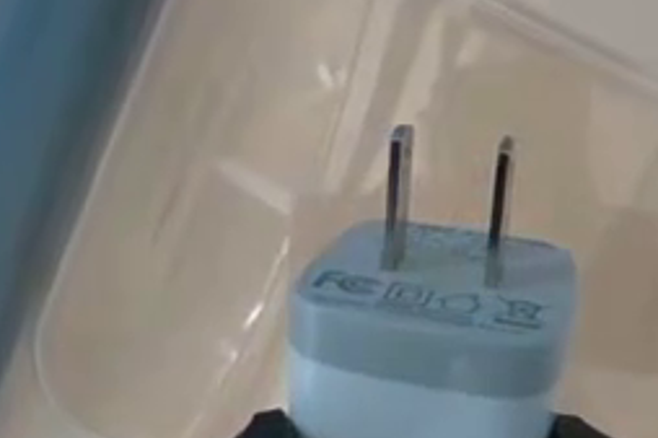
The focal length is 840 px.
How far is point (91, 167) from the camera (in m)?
0.173
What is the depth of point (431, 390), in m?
0.091
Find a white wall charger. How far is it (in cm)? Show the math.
Pixel: (426, 415)
Opposite edges: (291, 336), (552, 394)
Span in pixels = √((552 − 291)² + (394 − 336)²) = 267 px
Physical span ≈ 2.9 cm
Depth = focal length × physical span ÷ span in pixels = 840 × 2.9 ÷ 267 = 9.1 cm
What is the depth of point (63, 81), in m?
0.162
